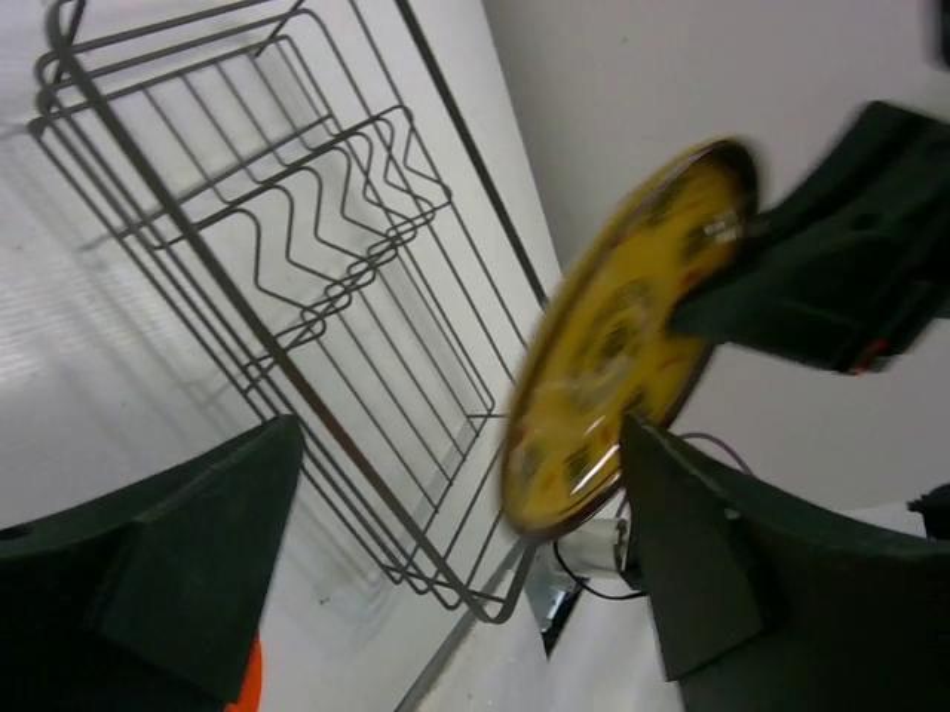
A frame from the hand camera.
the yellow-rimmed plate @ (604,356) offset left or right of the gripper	0.053 m right.
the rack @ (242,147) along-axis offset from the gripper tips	0.275 m.
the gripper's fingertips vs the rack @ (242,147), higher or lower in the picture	Lower.
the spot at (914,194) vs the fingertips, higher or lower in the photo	Higher.
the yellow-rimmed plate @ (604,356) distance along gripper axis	0.048 m.
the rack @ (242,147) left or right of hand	Left.
